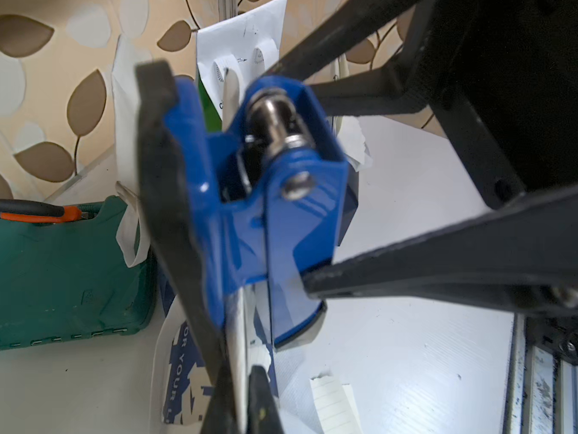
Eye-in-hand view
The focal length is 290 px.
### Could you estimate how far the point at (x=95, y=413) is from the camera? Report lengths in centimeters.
29.8 centimeters

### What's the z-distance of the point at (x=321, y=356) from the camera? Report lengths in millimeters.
375 millimeters

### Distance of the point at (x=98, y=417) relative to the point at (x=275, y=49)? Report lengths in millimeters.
465 millimeters

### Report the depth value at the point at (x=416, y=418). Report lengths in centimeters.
35.3 centimeters

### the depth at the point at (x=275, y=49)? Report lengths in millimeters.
365 millimeters

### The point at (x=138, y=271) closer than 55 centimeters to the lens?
yes

